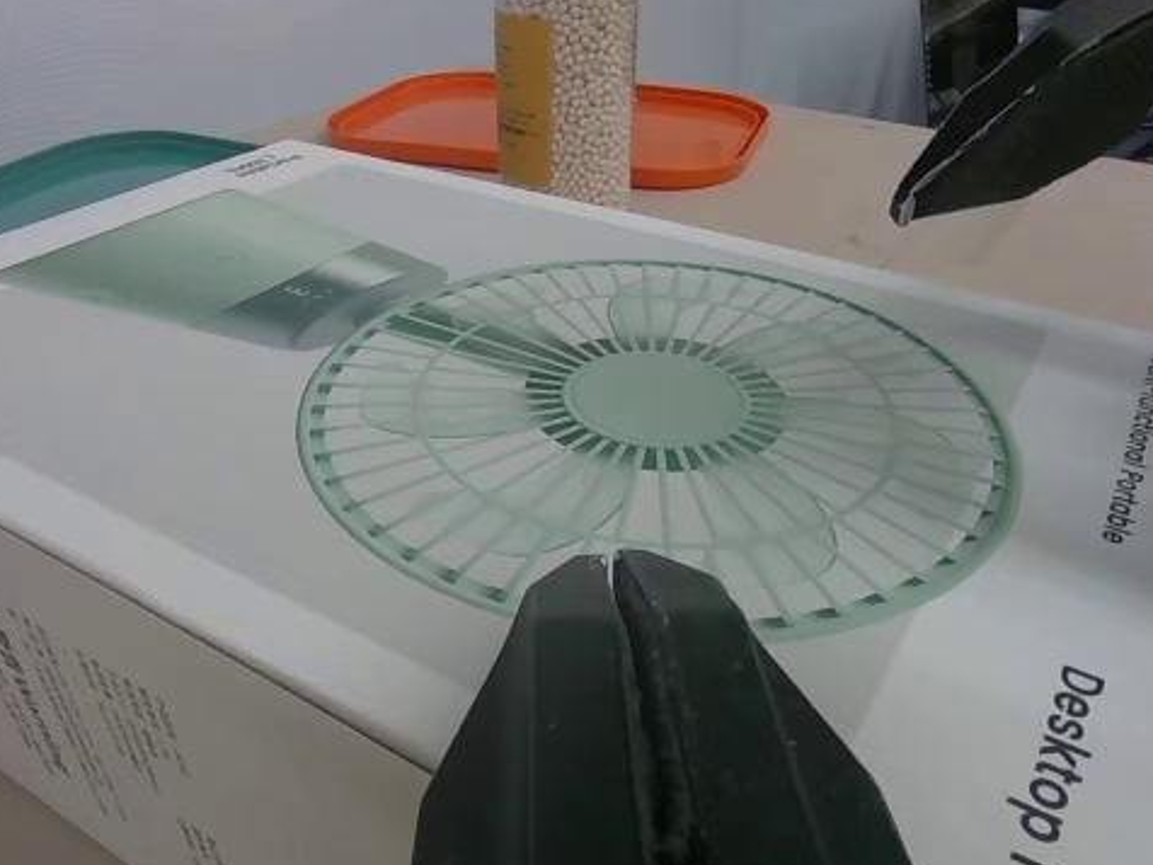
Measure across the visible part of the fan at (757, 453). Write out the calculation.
Actual size ≈ 10.5 cm
Opposite edges: (302, 409), (1016, 479)
Size in pixels = √((1016 − 302)² + (479 − 409)²) = 717 px
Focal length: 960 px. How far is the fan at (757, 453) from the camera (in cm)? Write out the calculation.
Depth = focal length × actual size ÷ size in pixels = 960 × 10.5 ÷ 717 = 14.1 cm
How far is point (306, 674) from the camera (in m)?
0.10
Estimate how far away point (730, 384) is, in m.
0.16
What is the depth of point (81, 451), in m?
0.13
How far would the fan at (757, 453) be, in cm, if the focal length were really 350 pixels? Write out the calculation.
Depth = focal length × actual size ÷ size in pixels = 350 × 10.5 ÷ 717 = 5.1 cm
